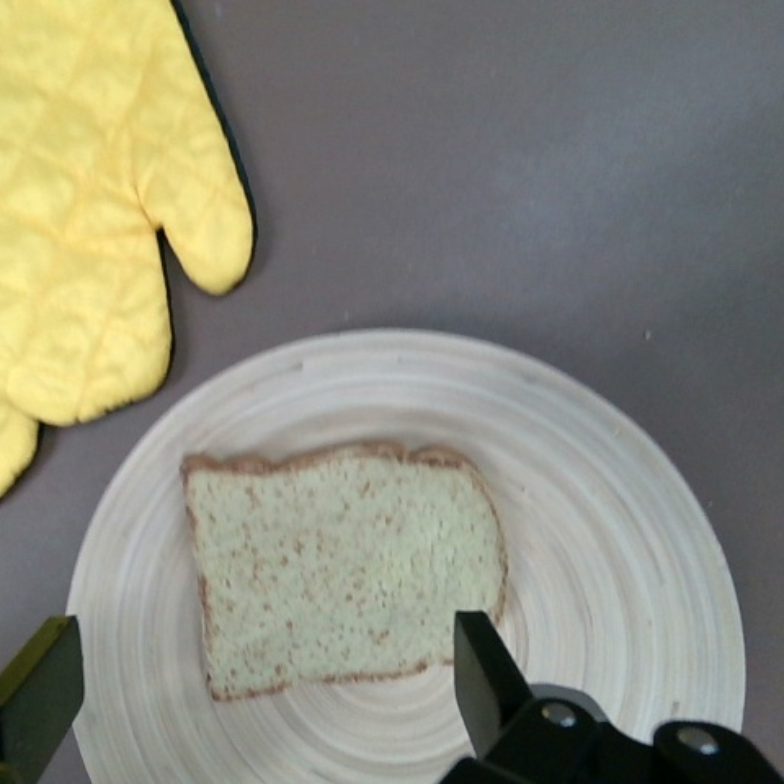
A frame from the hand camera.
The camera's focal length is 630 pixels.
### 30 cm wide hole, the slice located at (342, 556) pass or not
yes

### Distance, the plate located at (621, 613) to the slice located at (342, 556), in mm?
Around 131 mm.

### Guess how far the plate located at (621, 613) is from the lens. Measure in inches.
I'd say 11.3 in.

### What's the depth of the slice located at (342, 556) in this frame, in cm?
28.9 cm or so.

